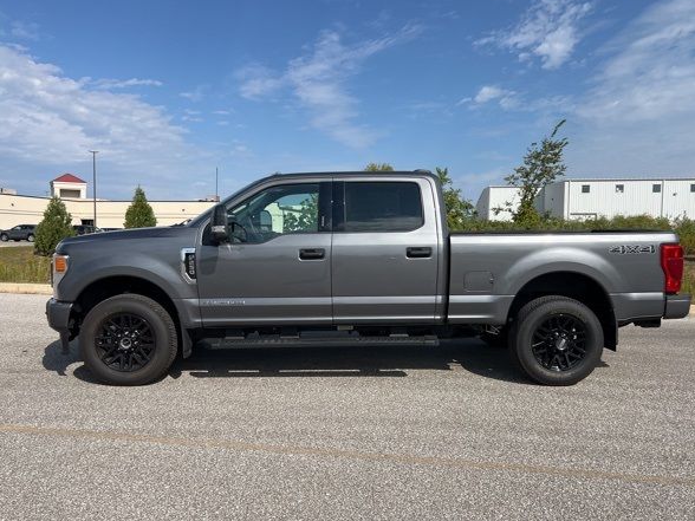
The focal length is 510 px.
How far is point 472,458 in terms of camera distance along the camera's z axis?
350 centimetres

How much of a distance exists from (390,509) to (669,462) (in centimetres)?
203

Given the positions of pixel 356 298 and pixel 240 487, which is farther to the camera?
pixel 356 298

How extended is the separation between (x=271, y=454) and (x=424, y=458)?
108 centimetres

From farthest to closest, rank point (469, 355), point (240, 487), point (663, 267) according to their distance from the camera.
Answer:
1. point (469, 355)
2. point (663, 267)
3. point (240, 487)

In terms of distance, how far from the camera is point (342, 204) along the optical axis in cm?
518

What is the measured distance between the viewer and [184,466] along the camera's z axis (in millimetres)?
3431

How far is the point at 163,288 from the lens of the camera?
5.04 meters

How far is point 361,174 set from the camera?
5.30 meters

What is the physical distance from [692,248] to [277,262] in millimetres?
20454

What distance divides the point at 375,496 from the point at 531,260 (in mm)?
2955

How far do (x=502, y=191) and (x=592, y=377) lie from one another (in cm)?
5936

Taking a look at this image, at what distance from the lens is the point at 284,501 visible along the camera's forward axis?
2989 millimetres

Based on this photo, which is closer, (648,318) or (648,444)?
(648,444)

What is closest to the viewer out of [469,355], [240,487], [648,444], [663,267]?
[240,487]

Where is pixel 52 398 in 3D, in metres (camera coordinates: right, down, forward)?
(-2.74, 1.29, 4.80)

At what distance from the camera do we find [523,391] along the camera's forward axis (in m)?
4.96

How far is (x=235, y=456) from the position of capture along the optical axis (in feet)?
11.7

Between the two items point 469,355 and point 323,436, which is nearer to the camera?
point 323,436

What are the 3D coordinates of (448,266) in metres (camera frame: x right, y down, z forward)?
(1.01, 0.06, 5.07)

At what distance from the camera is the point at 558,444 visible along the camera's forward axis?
3.72 m

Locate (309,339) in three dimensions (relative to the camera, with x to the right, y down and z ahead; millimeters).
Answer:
(-377, 780, 5038)

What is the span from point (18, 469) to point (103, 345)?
6.04ft
